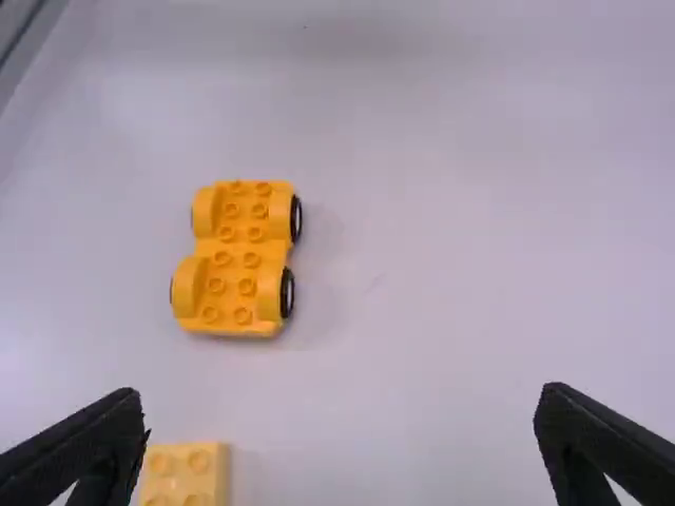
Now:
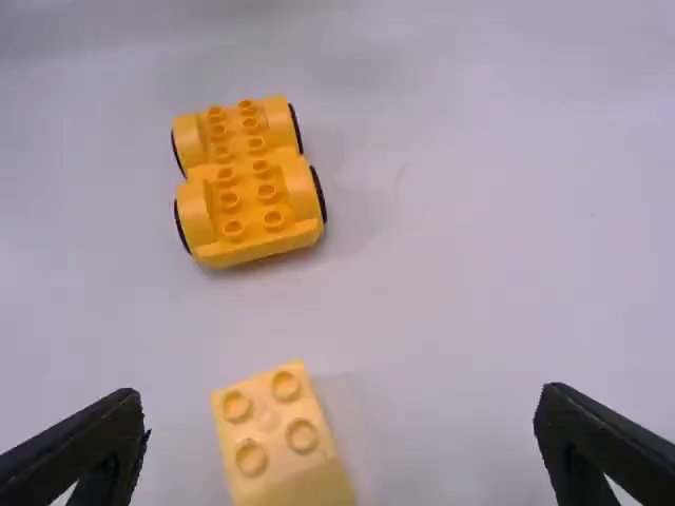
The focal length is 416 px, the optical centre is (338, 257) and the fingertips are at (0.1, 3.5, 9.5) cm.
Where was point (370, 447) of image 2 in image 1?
out of view
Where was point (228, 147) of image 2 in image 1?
[232, 228]
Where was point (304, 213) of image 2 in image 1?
[264, 315]
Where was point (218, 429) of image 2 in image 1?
[145, 477]
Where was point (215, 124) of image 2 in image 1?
[230, 202]
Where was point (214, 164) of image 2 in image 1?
[218, 242]
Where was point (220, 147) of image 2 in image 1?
[227, 226]
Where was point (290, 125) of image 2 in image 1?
[286, 221]
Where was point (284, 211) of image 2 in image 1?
[250, 309]
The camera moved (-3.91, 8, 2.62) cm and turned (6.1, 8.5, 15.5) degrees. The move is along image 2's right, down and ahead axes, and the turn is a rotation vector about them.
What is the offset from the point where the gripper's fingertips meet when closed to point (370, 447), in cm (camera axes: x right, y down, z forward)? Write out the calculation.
In image 1: out of view, so can't triangulate
Estimated depth ≈ 13.7 cm
Right of the camera = (x - centre x) × depth / focal length = (370 - 338) × 13.7 / 416 = 1.1 cm
Down from the camera = (y - centre y) × depth / focal length = (447 - 257) × 13.7 / 416 = 6.3 cm
From the fingertips = (right, down, depth) - fingertips = (1.1, 6.3, 13.7) - (0.1, 3.5, 9.5) = (1.0, 2.8, 4.2) cm
Would closing now pinch that exact spot? no
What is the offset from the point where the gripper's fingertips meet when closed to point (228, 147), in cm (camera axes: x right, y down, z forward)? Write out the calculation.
In image 1: (232, 228)
Lens distortion: small
Without the rotation = (232, 228) rotated by (-6.1, -8.5, -15.5) degrees = (166, 311)
Parallax in y = 311 - 147 = 164 px
Pixels from centre = 311 - 257 = 54 px
Depth = (focal length × move down - pixels from centre × move ahead) / parallax = (416 × 8 - 54 × 2.62) / 164 = (3328 - 141.48) / 164 = 3186.52 / 164 = 19.4 cm
Right of the camera = (x - centre x) × depth / focal length = (228 - 338) × 19.4 / 416 = -5.1 cm
Down from the camera = (y - centre y) × depth / focal length = (147 - 257) × 19.4 / 416 = -5.1 cm
From the fingertips = (right, down, depth) - fingertips = (-5.1, -5.1, 19.4) - (0.1, 3.5, 9.5) = (-5.2, -8.6, 9.9) cm
Would closing now pinch that exact spot? no
